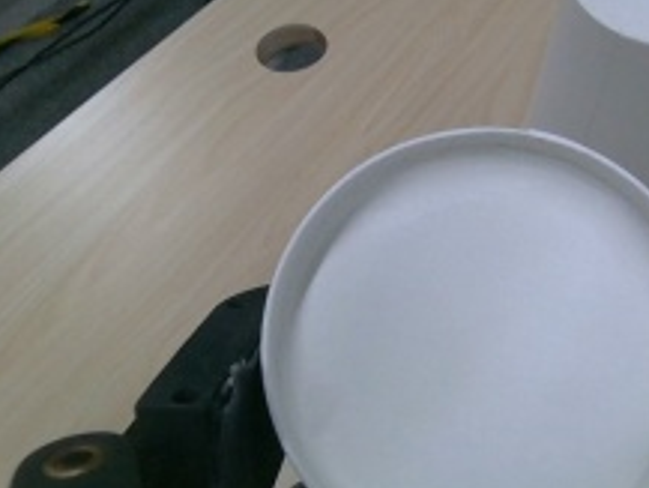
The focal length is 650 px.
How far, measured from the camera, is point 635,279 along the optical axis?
3.08 inches

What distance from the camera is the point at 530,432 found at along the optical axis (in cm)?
7.5

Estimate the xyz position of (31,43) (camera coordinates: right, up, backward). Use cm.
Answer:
(-66.5, 45.8, -163.2)

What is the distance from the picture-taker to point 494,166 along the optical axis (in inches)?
3.33

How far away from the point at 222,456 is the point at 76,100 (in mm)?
1545

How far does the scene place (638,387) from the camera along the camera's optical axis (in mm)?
74

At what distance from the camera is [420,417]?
0.255ft

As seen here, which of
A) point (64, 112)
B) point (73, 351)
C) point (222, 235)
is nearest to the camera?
point (73, 351)

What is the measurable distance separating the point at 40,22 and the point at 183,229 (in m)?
1.47

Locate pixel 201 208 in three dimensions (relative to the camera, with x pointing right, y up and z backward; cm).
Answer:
(-6.9, 2.0, -39.3)

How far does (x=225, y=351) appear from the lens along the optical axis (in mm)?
82

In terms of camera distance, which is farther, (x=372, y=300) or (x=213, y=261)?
(x=213, y=261)

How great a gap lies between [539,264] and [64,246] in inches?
14.01

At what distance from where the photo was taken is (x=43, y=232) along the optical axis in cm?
40.0

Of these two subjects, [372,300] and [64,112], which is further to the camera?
[64,112]

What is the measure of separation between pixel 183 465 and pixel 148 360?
0.921 ft

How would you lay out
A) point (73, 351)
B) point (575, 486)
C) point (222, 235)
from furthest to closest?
1. point (222, 235)
2. point (73, 351)
3. point (575, 486)

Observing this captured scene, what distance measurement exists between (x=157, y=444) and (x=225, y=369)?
0.01m

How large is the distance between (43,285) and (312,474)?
0.34 m

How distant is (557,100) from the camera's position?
17.1cm

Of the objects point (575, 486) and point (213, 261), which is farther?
point (213, 261)

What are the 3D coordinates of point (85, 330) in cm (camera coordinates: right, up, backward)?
(-12.4, -4.6, -35.8)

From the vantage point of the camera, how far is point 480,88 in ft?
1.36
